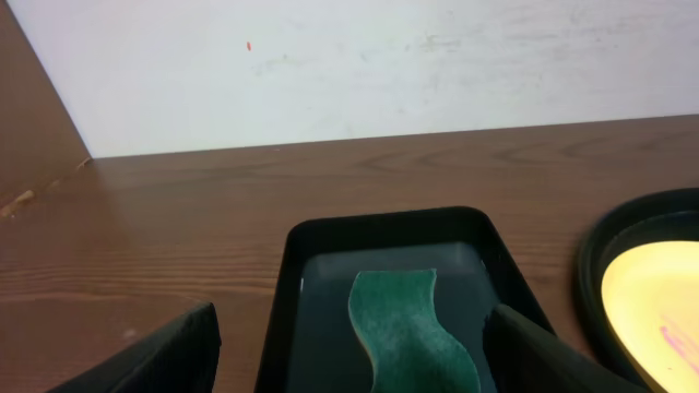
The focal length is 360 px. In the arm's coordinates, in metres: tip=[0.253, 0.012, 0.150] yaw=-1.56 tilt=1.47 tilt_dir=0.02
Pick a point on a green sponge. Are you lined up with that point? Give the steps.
Green sponge: at (418, 356)
Spot straight below the gripper: below the image
Offset right in the image ~ 0.032 m
Offset up in the image ~ 0.075 m
Image right, in the arm's axes = (cos(yaw), sin(yaw)) = (cos(-1.56), sin(-1.56)) = (0.011, -1.000)
Image up, in the arm's axes = (-sin(yaw), cos(yaw)) = (1.000, 0.011)
Move = offset right * image right + offset up * image up = 0.032 * (0.011, -1.000) + 0.075 * (1.000, 0.011) = (0.075, -0.031) m
New position = tip + move = (0.253, 0.012) + (0.075, -0.031) = (0.328, -0.019) m
Length of the move = sqrt(0.075**2 + (-0.031)**2) = 0.081 m
Lined up (within 0.02 m)? 0.081 >= 0.02, so no
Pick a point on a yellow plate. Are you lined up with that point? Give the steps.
Yellow plate: at (651, 274)
Spot straight below the gripper: below the image
Offset right in the image ~ 0.231 m
Offset up in the image ~ 0.146 m
Image right, in the arm's axes = (cos(yaw), sin(yaw)) = (cos(-1.56), sin(-1.56)) = (0.011, -1.000)
Image up, in the arm's axes = (-sin(yaw), cos(yaw)) = (1.000, 0.011)
Move = offset right * image right + offset up * image up = 0.231 * (0.011, -1.000) + 0.146 * (1.000, 0.011) = (0.149, -0.229) m
New position = tip + move = (0.253, 0.012) + (0.149, -0.229) = (0.402, -0.217) m
Length of the move = sqrt(0.149**2 + (-0.229)**2) = 0.273 m
Lined up (within 0.02 m)? 0.273 >= 0.02, so no
